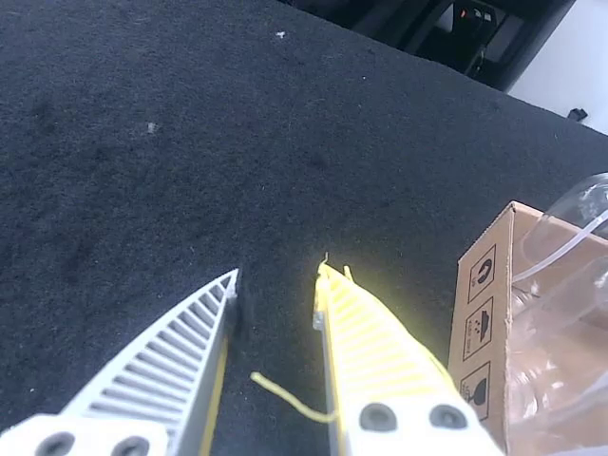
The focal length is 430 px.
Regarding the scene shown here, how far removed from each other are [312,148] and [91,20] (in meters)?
0.192

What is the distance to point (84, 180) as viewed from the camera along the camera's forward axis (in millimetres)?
227

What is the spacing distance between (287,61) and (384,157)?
0.117 m

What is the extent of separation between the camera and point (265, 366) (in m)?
0.187

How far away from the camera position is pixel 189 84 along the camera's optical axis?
11.69 inches

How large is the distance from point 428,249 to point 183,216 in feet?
0.457

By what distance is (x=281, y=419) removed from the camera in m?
0.175

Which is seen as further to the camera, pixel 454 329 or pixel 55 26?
pixel 55 26

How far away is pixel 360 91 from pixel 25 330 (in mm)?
273

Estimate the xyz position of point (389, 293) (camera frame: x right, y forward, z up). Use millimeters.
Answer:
(51, 225, -37)

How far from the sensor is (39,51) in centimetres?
28.4

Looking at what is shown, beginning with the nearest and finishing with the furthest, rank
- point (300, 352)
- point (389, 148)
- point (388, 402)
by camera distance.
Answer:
point (388, 402)
point (300, 352)
point (389, 148)

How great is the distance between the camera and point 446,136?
327 mm

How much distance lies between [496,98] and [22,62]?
365 millimetres

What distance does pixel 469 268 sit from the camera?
0.758 feet

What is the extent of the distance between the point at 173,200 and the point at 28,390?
4.26 inches

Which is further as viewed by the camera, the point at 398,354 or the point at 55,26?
the point at 55,26

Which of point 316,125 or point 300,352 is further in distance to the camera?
point 316,125

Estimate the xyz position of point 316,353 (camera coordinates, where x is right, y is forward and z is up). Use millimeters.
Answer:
(11, 196, -59)

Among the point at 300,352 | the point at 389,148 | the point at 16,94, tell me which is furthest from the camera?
the point at 389,148

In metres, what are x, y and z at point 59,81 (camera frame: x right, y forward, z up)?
(-0.145, 0.270, 0.088)

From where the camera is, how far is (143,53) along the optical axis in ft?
1.004

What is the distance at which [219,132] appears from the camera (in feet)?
0.898
